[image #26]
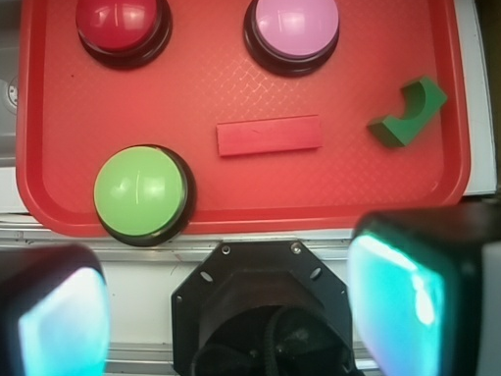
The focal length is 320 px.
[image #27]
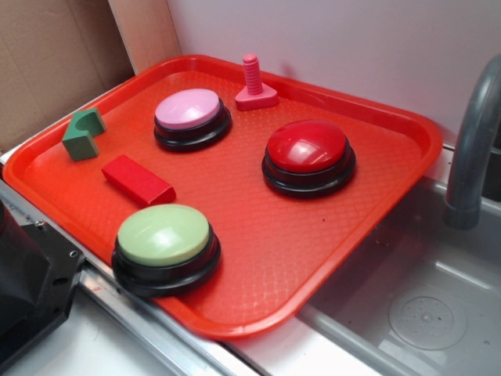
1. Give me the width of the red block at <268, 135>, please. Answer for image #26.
~2.9 centimetres
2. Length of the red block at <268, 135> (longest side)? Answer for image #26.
~9.2 centimetres
